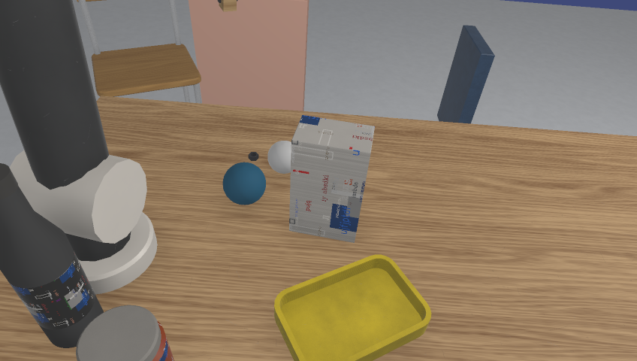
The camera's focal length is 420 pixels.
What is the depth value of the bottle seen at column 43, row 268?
15.3 inches
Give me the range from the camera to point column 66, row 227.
18.1 inches
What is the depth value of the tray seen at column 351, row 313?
20.6 inches
